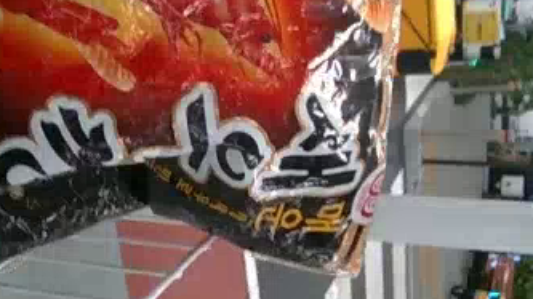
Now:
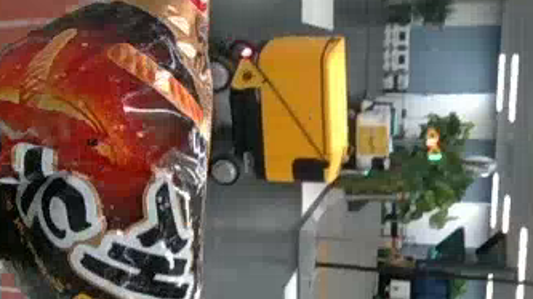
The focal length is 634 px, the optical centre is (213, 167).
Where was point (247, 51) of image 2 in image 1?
out of view
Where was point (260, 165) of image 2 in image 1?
hidden
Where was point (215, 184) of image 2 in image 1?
hidden
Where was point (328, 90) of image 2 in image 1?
out of view
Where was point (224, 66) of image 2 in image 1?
out of view
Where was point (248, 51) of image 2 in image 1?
out of view
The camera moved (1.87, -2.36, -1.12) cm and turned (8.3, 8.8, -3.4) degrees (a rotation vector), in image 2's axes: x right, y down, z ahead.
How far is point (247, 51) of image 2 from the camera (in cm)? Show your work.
In image 1: out of view, so can't triangulate
Depth by eye ≈ 325.2 cm
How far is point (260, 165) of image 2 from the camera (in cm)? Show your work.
In image 1: hidden, so can't triangulate
Depth by eye ≈ 336.9 cm
